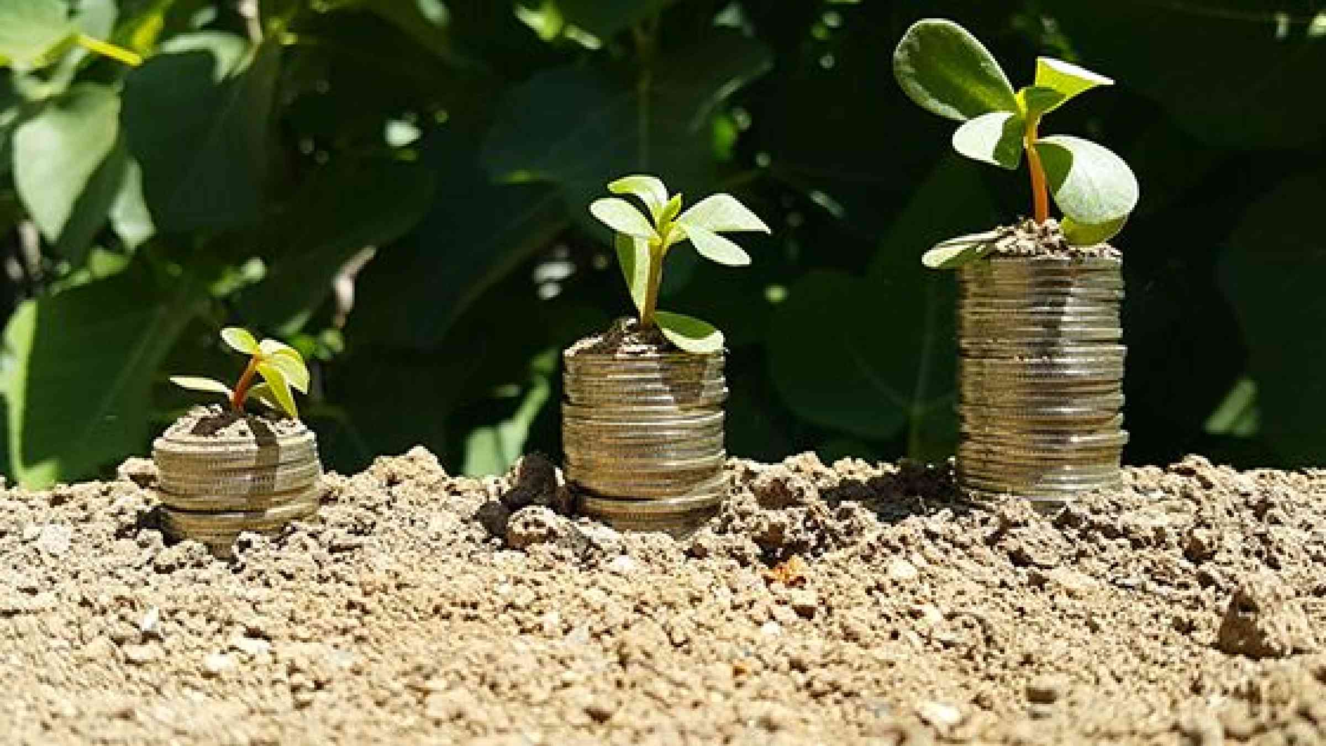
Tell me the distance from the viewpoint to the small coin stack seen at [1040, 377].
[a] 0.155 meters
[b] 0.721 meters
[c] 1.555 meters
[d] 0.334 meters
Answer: [d]
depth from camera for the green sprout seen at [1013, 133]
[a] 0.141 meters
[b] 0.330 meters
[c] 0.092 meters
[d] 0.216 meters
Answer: [b]
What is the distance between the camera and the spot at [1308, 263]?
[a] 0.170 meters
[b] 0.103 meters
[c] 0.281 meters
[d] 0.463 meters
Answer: [d]
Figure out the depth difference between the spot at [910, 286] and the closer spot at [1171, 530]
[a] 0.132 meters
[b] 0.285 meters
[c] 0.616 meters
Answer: [a]
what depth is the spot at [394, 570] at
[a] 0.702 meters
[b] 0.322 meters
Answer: [b]
